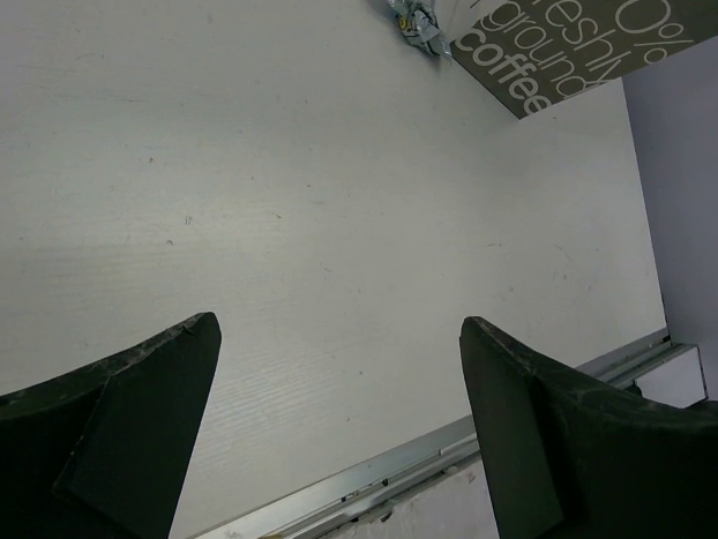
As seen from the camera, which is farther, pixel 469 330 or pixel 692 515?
pixel 469 330

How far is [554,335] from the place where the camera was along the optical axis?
511mm

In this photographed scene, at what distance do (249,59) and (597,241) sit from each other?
47.2cm

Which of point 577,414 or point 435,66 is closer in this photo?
point 577,414

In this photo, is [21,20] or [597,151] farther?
[597,151]

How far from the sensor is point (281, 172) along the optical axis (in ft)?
1.136

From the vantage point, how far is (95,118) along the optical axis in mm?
280

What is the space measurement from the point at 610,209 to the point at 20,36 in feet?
2.099

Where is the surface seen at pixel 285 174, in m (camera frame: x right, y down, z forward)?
(-0.056, -0.073, 0.348)

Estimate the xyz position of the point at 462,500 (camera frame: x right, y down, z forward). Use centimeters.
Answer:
(9.3, 20.8, 40.4)

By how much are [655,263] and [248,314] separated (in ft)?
2.018

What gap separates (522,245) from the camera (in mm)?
496

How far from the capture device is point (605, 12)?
376mm

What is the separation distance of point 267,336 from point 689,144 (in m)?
0.679

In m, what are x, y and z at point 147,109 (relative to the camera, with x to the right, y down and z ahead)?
(-0.140, -0.106, 0.298)

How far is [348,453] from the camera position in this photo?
35.1 cm

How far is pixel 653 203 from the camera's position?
2.315ft

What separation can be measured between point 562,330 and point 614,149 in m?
0.289

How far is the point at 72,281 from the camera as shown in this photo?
0.263 meters

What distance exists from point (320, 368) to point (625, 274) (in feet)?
1.561

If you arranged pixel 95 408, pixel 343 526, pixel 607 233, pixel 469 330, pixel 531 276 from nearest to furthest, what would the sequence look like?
1. pixel 95 408
2. pixel 469 330
3. pixel 343 526
4. pixel 531 276
5. pixel 607 233

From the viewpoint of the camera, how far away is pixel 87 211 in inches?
10.70

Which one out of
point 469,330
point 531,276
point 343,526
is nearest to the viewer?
point 469,330
